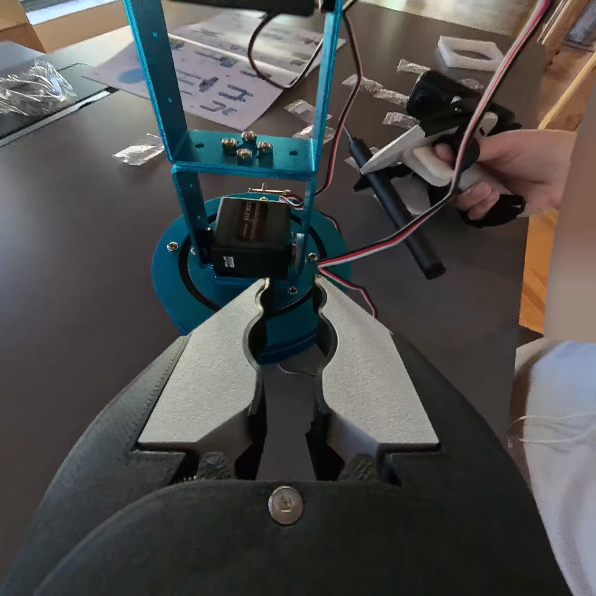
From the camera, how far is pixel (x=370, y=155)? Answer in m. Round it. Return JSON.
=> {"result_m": 0.28}
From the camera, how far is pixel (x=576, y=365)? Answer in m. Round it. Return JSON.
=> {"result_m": 0.20}
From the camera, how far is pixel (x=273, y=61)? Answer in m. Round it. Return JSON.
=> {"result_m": 0.52}
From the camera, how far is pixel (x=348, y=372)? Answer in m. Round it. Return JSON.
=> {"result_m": 0.08}
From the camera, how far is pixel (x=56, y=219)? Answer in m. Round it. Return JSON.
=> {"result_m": 0.28}
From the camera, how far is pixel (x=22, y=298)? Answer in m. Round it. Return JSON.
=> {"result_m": 0.23}
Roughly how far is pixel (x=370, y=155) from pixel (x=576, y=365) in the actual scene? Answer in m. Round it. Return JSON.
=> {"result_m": 0.24}
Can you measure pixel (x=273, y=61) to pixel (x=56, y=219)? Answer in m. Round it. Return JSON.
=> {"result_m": 0.46}
